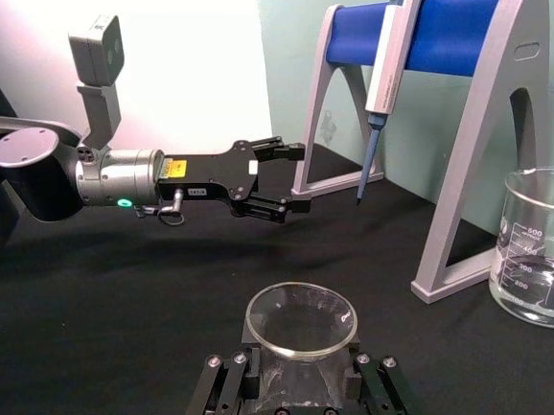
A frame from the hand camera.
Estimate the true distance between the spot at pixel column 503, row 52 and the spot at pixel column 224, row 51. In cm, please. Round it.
About 84cm.
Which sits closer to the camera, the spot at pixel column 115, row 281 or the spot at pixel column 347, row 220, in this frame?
The nearer one is the spot at pixel column 115, row 281.
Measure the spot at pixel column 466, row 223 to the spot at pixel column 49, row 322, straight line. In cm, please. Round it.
Estimated: 50cm.
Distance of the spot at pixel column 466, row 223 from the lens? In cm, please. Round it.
I'd estimate 49cm.
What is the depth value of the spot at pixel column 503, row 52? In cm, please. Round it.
The camera is 28cm from the spot at pixel column 503, row 52.
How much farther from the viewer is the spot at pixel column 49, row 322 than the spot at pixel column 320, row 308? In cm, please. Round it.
22cm farther.
